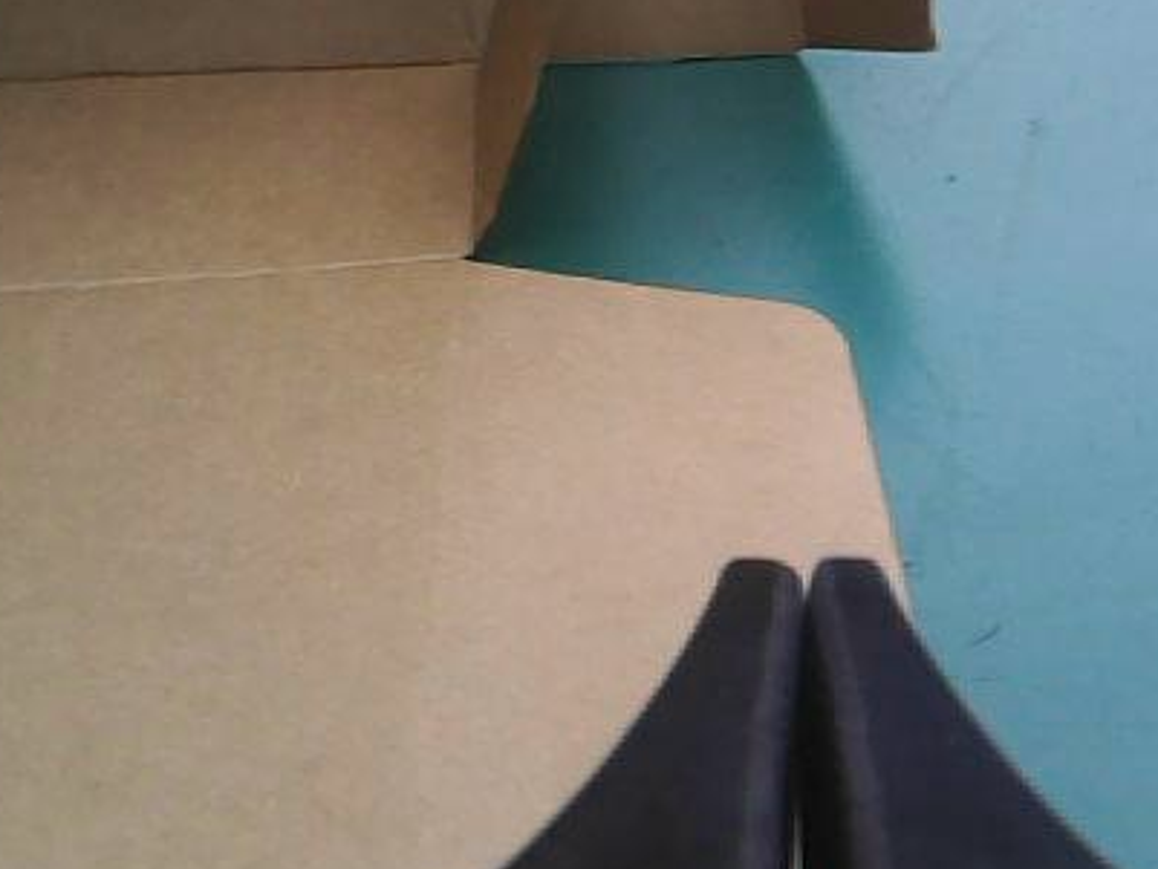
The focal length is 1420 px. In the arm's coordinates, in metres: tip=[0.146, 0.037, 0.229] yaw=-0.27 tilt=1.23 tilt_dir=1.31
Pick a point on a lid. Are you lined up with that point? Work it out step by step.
Lid: at (298, 581)
Spot straight below the gripper: below the image
Error right in the image: about -0.105 m
Error up in the image: about 0.117 m
Image right, in the arm's axes = (cos(yaw), sin(yaw)) = (cos(-0.27), sin(-0.27)) = (0.964, -0.267)
Image up, in the arm's axes = (-sin(yaw), cos(yaw)) = (0.267, 0.964)
Move = error right * image right + error up * image up = -0.105 * (0.964, -0.267) + 0.117 * (0.267, 0.964) = (-0.070, 0.141) m
Target = tip + move = (0.146, 0.037) + (-0.070, 0.141) = (0.076, 0.178) m
Distance to move = sqrt((-0.070)^2 + 0.141^2) = 0.157 m
Lined up (within 0.02 m)? 0.157 >= 0.02, so no
